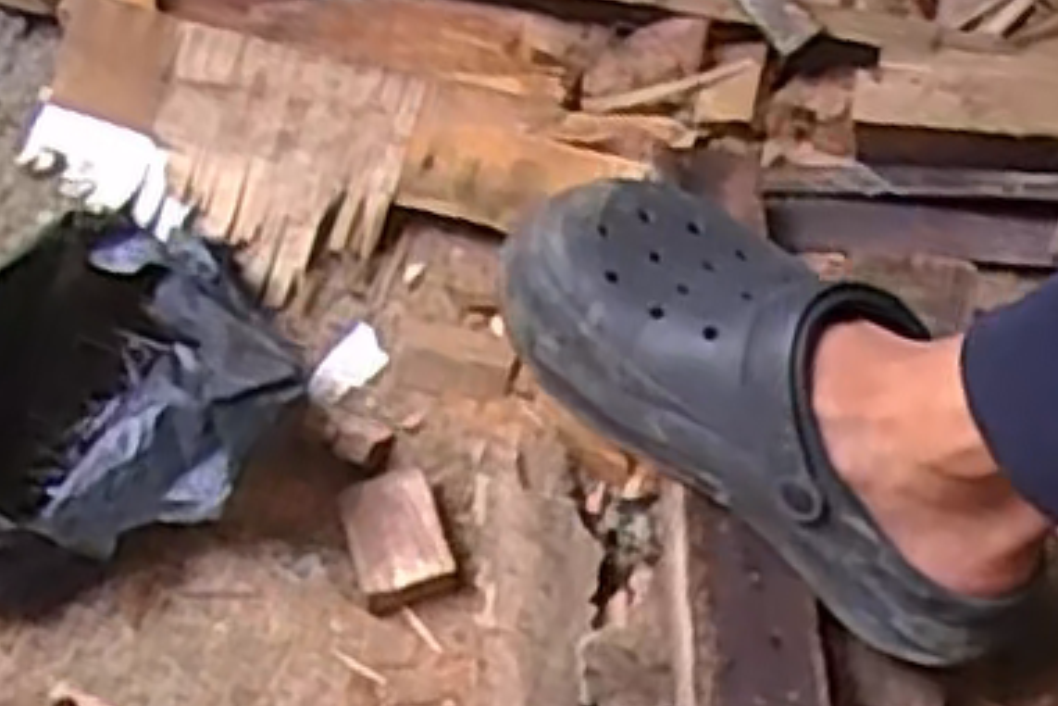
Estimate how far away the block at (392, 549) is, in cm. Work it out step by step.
Opposite edges: (376, 475), (417, 601)
Physical size ≈ 6.1 cm
Size in the image = sqrt((417 - 376)^2 + (601 - 475)^2) = 133 px
Focal length ≈ 1620 px
Depth = focal length * physical size / size in the image = 1620 * 6.1 / 133 = 74.3 cm
